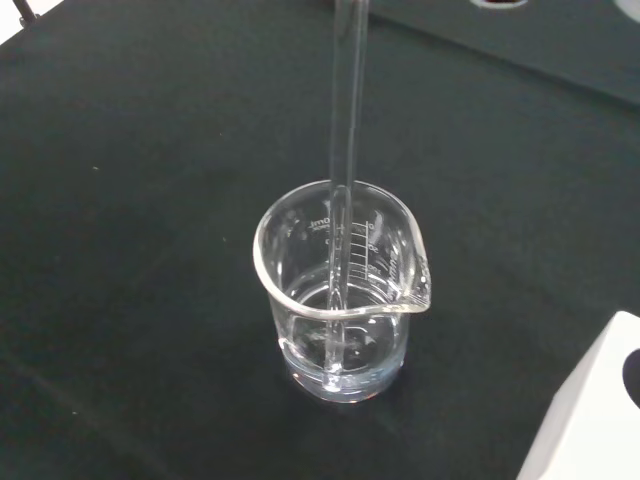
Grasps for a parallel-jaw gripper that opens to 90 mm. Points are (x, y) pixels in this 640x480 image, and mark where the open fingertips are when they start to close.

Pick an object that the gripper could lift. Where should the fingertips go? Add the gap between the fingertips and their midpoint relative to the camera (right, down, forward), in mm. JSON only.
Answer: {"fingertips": [[237, 279], [442, 277]], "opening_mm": 89, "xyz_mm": [7, 17, 266]}

